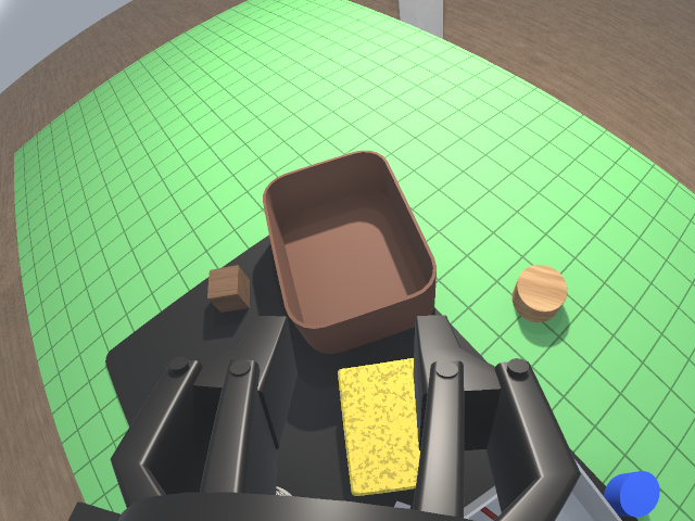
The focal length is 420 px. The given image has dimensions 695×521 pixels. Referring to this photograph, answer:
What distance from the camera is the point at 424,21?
158.4cm

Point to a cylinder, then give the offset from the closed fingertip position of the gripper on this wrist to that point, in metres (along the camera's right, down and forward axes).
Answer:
(539, 293), offset (0.166, 0.006, 0.228)

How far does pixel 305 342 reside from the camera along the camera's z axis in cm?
37.6

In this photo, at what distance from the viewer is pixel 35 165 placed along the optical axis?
2.107 feet

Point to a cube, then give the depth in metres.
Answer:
(228, 289), 0.382 metres

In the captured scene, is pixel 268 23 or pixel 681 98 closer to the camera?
pixel 268 23

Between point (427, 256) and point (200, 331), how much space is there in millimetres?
235

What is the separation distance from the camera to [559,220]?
0.400 meters

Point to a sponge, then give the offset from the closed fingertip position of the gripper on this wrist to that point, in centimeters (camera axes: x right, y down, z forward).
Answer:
[380, 427], offset (2.2, 9.9, 18.0)

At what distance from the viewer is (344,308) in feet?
1.259

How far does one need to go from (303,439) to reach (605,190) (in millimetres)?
415

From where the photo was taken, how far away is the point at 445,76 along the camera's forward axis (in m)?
0.553

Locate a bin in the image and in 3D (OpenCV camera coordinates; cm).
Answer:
(349, 252), at (0.2, -0.8, 41.5)

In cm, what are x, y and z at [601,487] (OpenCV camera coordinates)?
(20.4, 18.9, 26.1)

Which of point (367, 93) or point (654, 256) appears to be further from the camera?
point (367, 93)

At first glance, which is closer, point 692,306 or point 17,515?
point 692,306

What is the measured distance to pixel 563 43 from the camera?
1742 millimetres

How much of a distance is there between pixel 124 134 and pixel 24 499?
52.80 inches

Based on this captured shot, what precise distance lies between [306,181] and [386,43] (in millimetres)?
359

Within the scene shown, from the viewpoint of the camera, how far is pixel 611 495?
243 mm

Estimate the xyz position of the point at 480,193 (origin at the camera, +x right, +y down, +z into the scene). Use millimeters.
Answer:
(144, -73, 434)
